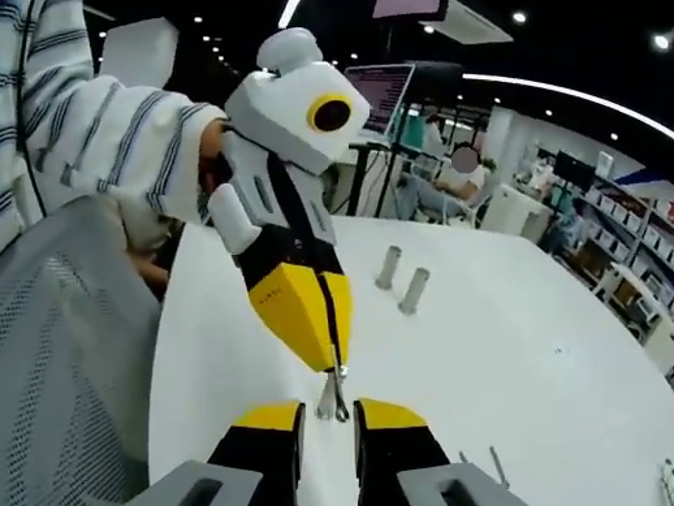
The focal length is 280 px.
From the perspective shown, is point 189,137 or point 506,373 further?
point 506,373

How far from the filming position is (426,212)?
7.137 ft

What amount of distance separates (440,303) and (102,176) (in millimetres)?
458

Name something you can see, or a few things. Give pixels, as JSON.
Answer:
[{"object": "cotter pin", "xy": [338, 392]}]

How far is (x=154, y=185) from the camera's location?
0.18 meters

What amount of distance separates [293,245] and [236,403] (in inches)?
6.59

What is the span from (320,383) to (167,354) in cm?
15.8

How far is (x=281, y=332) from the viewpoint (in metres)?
0.11

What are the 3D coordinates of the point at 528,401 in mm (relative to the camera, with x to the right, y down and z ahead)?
(251, 180, 249)

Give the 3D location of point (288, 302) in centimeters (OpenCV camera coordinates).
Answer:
(-2.0, 2.0, 10.9)

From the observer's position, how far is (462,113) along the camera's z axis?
15.978 ft

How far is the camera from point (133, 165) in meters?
0.17

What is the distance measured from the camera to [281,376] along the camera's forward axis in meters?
0.24

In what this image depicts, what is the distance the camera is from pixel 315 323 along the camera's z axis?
108mm

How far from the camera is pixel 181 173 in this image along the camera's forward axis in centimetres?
17.5

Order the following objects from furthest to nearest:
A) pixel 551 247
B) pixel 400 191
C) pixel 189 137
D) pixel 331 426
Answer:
pixel 551 247
pixel 400 191
pixel 331 426
pixel 189 137

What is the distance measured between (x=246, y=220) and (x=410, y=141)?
189.6 centimetres

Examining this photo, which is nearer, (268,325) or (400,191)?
(268,325)
